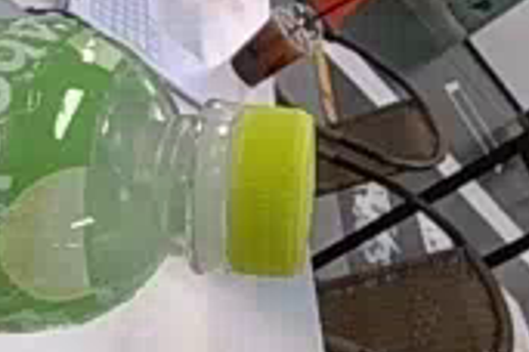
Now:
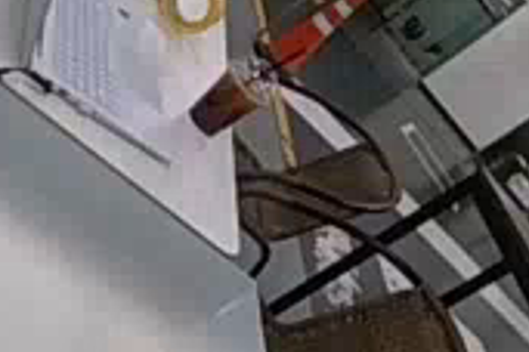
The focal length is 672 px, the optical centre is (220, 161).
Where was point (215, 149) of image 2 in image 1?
[256, 100]
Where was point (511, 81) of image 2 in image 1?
out of view
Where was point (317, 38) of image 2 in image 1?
out of view
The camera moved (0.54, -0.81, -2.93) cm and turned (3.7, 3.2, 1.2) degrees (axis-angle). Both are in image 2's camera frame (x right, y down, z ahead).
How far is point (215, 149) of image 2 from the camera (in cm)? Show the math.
In image 1: (256, 100)
Lens distortion: small
Corrected for the turn = (256, 100) rotated by (-3.7, -3.2, -1.2) degrees = (218, 143)
Disparity in y = 143 - 149 = -6 px, too small to triangulate
Depth by eye: about 106.8 cm
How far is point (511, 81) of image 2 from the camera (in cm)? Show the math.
In image 1: out of view, so can't triangulate
Depth by eye: about 774.1 cm
